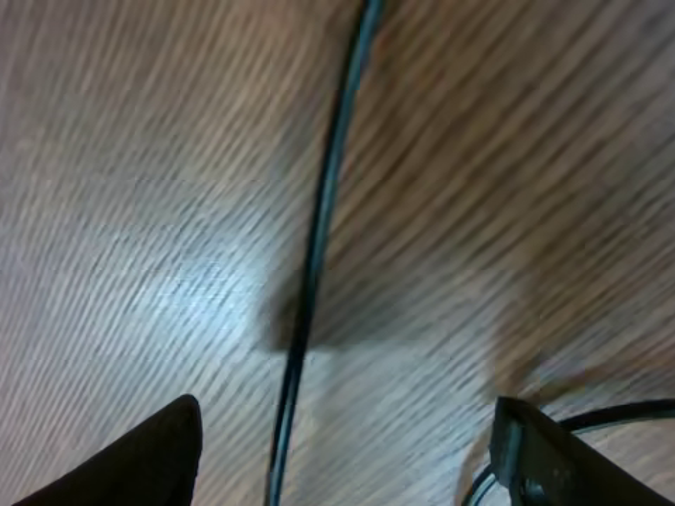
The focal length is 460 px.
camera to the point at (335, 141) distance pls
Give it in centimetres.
The point at (335, 141) appears at a camera distance of 8.7 centimetres.
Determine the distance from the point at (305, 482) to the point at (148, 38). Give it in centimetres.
The real-world distance between the point at (305, 482) and the point at (148, 38) is approximately 11.5 centimetres.
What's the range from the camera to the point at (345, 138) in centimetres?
From the look of it, the point at (345, 138) is 8.6 centimetres from the camera.
